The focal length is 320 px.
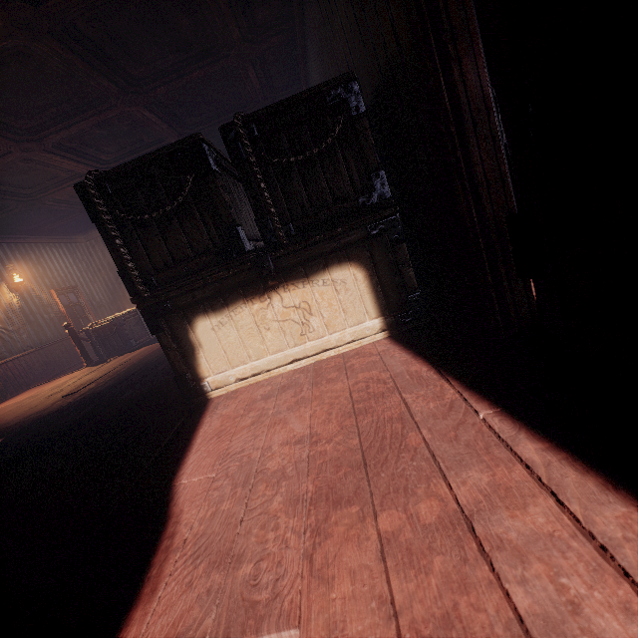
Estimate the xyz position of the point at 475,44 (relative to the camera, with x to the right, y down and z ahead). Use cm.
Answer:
(71, -126, 146)

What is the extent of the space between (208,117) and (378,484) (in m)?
7.58

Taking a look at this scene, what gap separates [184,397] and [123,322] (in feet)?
21.2

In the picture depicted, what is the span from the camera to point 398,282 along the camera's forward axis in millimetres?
2375

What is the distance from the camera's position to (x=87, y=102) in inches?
188

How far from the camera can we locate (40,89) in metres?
4.21

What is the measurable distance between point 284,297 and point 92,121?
546 cm

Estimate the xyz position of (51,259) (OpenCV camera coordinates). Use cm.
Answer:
(-835, -185, 995)

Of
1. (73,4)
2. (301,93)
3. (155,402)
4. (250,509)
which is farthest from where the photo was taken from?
(73,4)

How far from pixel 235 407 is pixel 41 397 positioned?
5916mm

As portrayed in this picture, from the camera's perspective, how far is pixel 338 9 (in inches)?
107

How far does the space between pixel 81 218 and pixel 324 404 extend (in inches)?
440

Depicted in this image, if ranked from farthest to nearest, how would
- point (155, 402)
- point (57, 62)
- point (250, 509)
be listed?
point (57, 62), point (155, 402), point (250, 509)

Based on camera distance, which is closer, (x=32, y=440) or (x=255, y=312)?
(x=255, y=312)

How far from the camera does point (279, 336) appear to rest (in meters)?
2.48

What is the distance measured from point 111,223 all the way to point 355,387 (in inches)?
78.9

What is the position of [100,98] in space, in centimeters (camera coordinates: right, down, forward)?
(-329, -332, 479)

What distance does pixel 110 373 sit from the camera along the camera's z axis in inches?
223

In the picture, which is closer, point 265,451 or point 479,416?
point 479,416

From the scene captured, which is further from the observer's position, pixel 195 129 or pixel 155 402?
pixel 195 129

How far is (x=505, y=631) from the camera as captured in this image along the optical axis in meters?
0.64

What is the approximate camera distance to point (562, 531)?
0.77 m

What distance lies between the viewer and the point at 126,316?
26.3ft
